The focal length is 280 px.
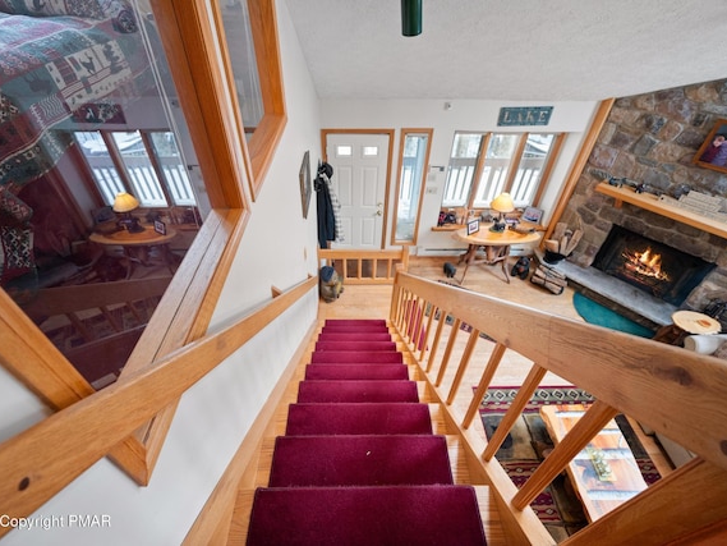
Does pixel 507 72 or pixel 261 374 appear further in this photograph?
pixel 507 72

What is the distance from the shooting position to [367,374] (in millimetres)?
1787

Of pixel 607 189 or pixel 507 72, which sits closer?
pixel 507 72

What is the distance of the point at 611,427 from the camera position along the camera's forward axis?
2.12 metres

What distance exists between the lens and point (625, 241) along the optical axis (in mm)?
3646

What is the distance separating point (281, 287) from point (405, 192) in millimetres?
3048

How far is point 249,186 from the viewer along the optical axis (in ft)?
3.56

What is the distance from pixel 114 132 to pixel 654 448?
3871 millimetres

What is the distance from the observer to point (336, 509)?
2.78 ft

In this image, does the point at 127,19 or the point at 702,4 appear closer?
the point at 127,19

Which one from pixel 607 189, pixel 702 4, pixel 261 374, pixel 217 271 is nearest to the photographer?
pixel 217 271

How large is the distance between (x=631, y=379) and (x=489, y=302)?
0.44 meters

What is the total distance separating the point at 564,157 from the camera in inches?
157

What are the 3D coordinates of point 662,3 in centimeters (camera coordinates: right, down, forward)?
(174, -158, 166)

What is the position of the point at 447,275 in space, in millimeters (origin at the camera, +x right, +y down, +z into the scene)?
(1245, 36, 4155)

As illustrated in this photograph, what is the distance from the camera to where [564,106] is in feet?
11.9

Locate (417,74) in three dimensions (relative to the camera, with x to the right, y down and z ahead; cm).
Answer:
(53, -198, 277)

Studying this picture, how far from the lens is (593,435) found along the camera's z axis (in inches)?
22.5

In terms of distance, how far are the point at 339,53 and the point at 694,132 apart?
3728mm

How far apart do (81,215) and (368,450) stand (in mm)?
1322

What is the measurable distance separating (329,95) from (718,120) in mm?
4001

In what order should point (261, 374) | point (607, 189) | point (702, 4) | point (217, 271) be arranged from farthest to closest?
point (607, 189), point (702, 4), point (261, 374), point (217, 271)

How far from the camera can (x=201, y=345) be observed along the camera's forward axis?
0.63m
